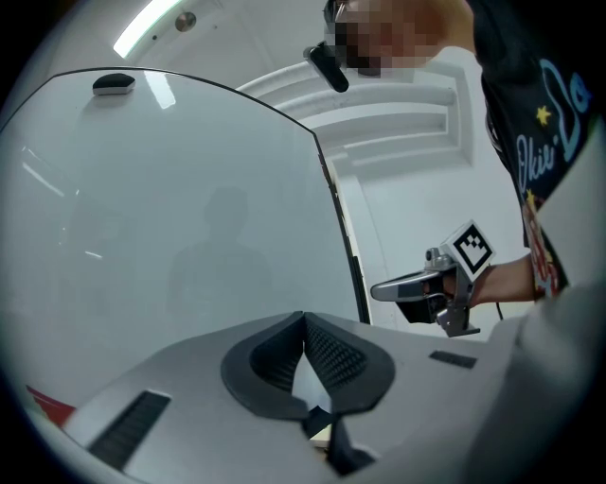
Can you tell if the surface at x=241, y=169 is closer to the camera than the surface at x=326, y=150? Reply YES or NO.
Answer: YES
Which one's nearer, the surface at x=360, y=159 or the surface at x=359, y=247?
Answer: surface at x=359, y=247
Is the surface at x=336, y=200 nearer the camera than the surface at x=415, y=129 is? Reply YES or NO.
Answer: YES
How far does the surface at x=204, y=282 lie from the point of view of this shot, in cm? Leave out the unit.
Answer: 16.8
